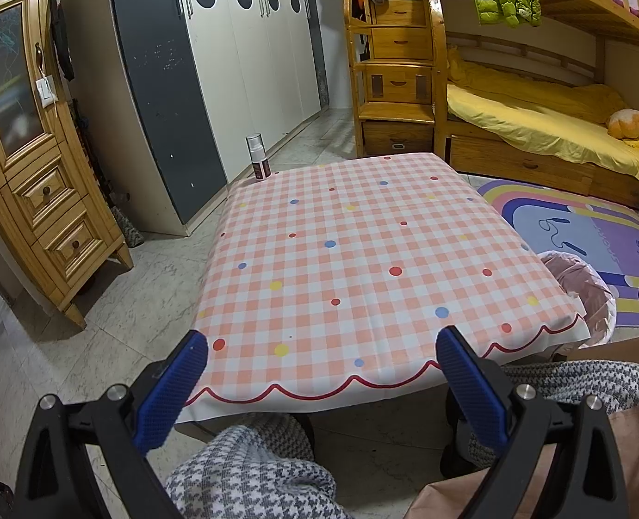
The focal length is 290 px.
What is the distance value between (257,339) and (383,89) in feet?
5.559

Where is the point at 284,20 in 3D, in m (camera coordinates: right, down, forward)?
(-0.255, -1.728, 1.517)

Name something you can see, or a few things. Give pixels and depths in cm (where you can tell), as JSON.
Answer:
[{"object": "spray bottle", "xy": [258, 158], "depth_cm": 53.3}, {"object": "wooden cabinet", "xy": [31, 165]}, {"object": "bunk bed", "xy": [554, 128]}, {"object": "low table", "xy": [369, 244], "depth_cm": 36.8}]

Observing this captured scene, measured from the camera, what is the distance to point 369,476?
469 mm

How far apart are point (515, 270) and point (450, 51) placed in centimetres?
223.7

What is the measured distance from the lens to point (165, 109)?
915mm

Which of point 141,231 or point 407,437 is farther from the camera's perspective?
point 141,231

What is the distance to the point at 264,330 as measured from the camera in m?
0.288

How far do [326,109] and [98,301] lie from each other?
100.16 inches

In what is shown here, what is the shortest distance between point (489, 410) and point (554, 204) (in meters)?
1.527

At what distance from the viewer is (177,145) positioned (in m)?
1.029

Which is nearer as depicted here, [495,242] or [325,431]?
[495,242]

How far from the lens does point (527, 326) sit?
0.234 m

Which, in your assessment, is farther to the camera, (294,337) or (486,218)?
(486,218)

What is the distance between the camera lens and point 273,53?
4.990 ft

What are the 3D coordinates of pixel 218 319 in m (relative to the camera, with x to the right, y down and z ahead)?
(-0.115, 0.068, 0.306)

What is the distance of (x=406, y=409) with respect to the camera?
0.574 metres

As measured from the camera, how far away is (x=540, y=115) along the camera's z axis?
109.8 centimetres
